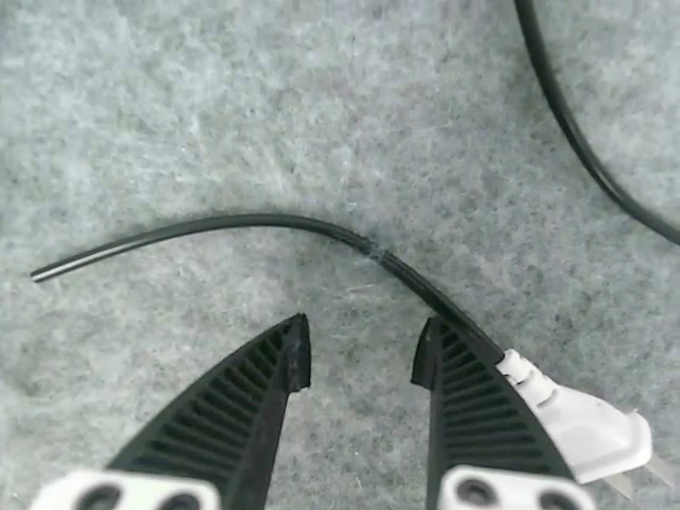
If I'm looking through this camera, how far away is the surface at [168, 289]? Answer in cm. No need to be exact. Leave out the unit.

13

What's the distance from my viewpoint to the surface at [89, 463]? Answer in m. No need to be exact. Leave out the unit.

0.13

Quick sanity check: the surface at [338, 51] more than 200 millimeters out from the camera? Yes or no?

no

